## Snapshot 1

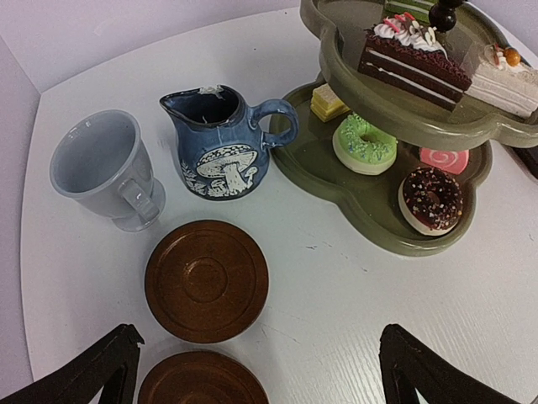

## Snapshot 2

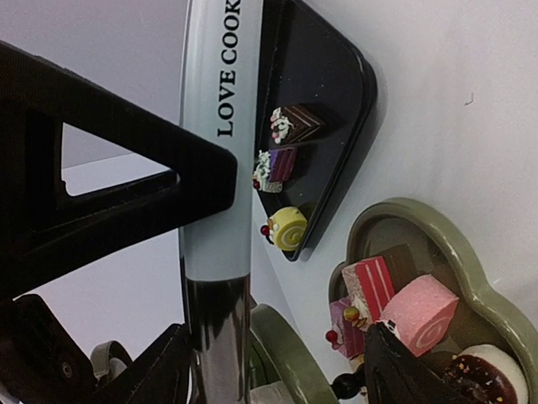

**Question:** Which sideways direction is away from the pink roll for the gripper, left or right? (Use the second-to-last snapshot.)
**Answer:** left

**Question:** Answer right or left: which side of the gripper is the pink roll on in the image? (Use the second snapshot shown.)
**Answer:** right

